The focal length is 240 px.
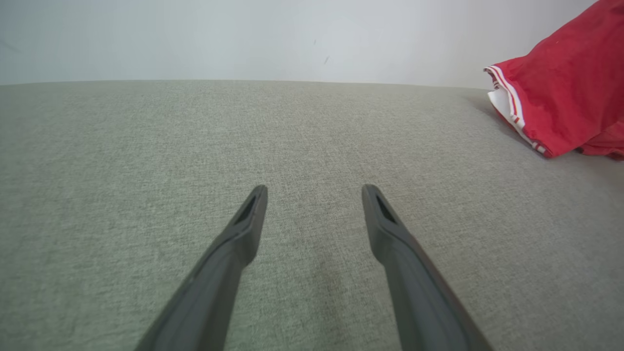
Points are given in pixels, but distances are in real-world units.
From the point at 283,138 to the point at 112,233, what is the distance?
5.24 inches

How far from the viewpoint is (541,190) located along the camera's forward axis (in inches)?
8.35

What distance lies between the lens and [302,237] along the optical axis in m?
0.14

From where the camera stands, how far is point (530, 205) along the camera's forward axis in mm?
193

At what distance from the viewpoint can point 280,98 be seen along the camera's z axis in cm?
28.0

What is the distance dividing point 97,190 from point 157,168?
36 millimetres

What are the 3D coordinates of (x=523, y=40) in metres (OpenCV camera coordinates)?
(0.599, -0.366, 0.628)

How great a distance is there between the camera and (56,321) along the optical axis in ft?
0.31

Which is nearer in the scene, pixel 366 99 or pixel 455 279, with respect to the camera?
pixel 455 279

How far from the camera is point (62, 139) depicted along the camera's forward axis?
0.576ft

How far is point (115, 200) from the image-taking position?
0.14m

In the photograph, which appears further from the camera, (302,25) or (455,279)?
(302,25)

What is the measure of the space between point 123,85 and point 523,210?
1.390 ft

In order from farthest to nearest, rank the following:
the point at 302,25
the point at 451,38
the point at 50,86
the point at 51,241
the point at 451,38, the point at 302,25, the point at 50,86, the point at 51,241

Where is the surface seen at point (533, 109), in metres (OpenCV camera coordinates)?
(0.282, -0.078, 0.286)

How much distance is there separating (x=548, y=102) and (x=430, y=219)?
276 millimetres

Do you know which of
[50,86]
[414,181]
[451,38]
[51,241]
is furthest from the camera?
[451,38]

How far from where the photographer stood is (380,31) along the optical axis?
0.52 metres

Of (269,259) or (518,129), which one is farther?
(518,129)

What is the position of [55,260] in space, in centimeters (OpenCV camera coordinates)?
(-12.4, 4.4, 11.1)

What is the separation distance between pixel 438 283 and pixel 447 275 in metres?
0.10

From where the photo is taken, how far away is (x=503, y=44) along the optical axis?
622mm

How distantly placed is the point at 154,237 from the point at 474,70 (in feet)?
2.70
